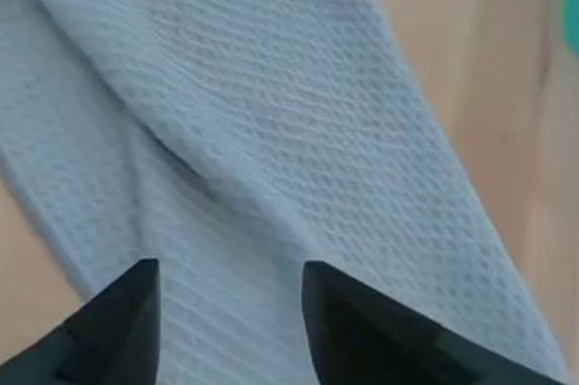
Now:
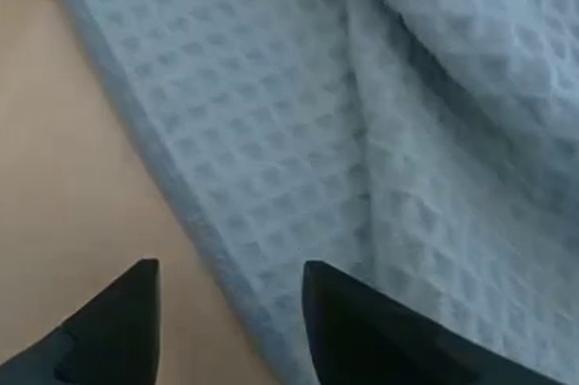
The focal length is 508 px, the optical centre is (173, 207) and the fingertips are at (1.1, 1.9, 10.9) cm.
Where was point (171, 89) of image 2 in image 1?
[31, 162]
